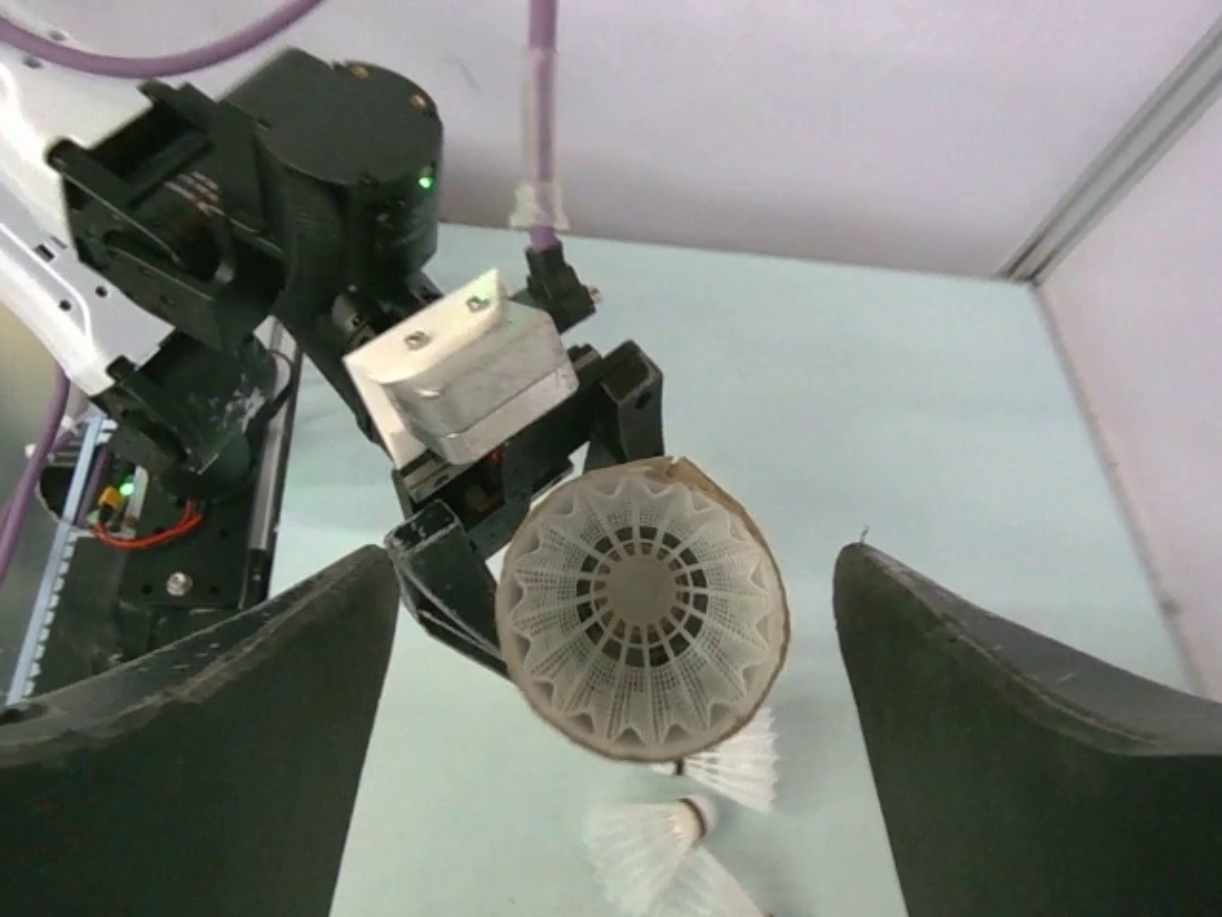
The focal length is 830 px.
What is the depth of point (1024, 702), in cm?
7.9
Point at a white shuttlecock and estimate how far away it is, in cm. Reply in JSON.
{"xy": [640, 612], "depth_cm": 21.2}
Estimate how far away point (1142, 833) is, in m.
0.06
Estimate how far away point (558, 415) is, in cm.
27.4
